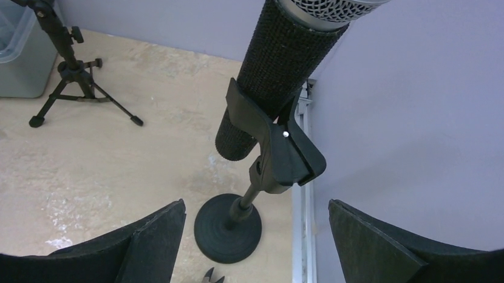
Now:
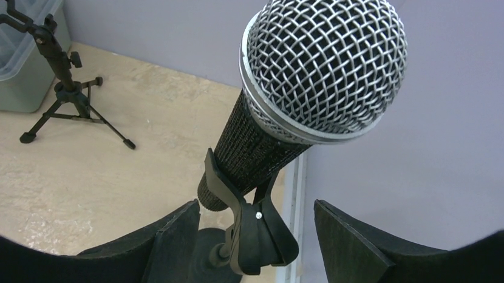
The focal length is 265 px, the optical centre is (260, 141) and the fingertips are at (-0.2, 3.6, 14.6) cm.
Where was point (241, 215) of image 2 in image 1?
[269, 136]
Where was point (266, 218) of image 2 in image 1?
[293, 136]
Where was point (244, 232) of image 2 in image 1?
[274, 149]
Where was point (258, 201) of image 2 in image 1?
[283, 123]
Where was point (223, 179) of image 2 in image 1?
[249, 101]
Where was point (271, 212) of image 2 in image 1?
[296, 131]
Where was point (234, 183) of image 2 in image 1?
[260, 105]
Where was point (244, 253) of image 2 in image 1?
[277, 167]
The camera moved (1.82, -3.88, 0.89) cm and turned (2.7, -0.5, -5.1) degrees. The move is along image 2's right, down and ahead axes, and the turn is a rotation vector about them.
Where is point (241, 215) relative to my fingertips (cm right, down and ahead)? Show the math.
Match in image 1: (269, 136)
Lens distortion: small
With the camera's turn undone = (269, 136) rotated by (-2.7, 0.5, 5.1) degrees = (271, 149)
Disparity in y = 149 - 215 = -66 px
Pixels from centre = 149 - 141 = 8 px
Depth = (focal length * move down - pixels from centre * move ahead) / disparity = (265 * (-3.88) - 8 * 0.89) / (-66) = (-1028.2 - 7.12) / (-66) = -1035.32 / (-66) = 15.7 cm
Right of the camera = (x - centre x) * depth / focal length = (241 - 260) * 15.7 / 265 = -1.1 cm
Down from the camera = (y - centre y) * depth / focal length = (215 - 141) * 15.7 / 265 = 4.4 cm
Offset = (right, down, depth) - fingertips = (-1.1, 4.4, 15.7) - (-0.2, 3.6, 14.6) = (-0.9, 0.8, 1.1) cm
Between the fingers? maybe
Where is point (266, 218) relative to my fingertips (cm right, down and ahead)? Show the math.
Match in image 1: (293, 136)
Lens distortion: small
With the camera's turn undone = (293, 136) rotated by (-2.7, 0.5, 5.1) degrees = (295, 152)
Disparity in y = 152 - 218 = -66 px
Pixels from centre = 152 - 141 = 11 px
Depth = (focal length * move down - pixels from centre * move ahead) / disparity = (265 * (-3.88) - 11 * 0.89) / (-66) = (-1028.2 - 9.79) / (-66) = -1037.99 / (-66) = 15.7 cm
Right of the camera = (x - centre x) * depth / focal length = (266 - 260) * 15.7 / 265 = 0.4 cm
Down from the camera = (y - centre y) * depth / focal length = (218 - 141) * 15.7 / 265 = 4.6 cm
Offset = (right, down, depth) - fingertips = (0.4, 4.6, 15.7) - (-0.2, 3.6, 14.6) = (0.6, 1.0, 1.1) cm
Between the fingers? maybe
